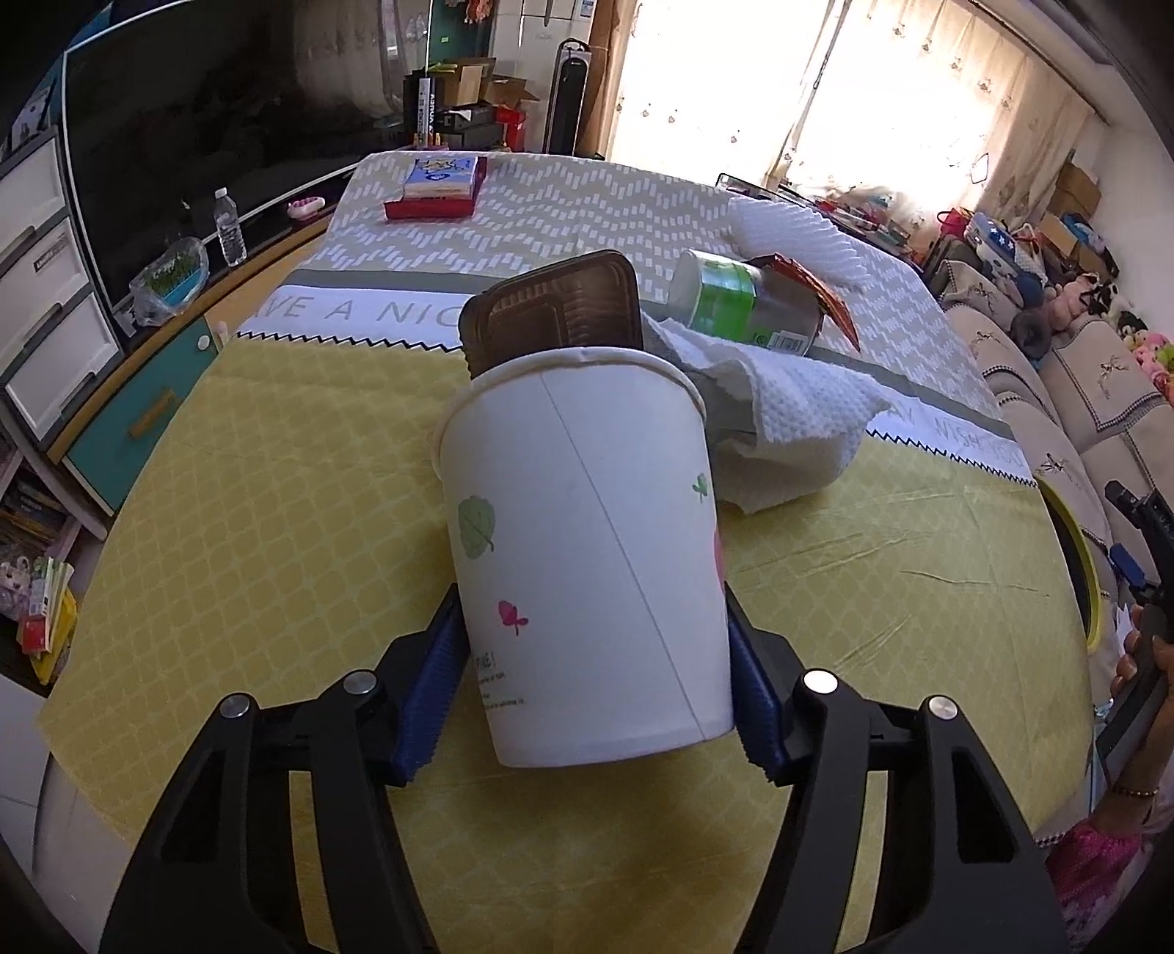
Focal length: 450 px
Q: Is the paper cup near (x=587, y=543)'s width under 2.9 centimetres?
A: No.
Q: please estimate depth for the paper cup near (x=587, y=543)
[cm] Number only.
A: 8.1
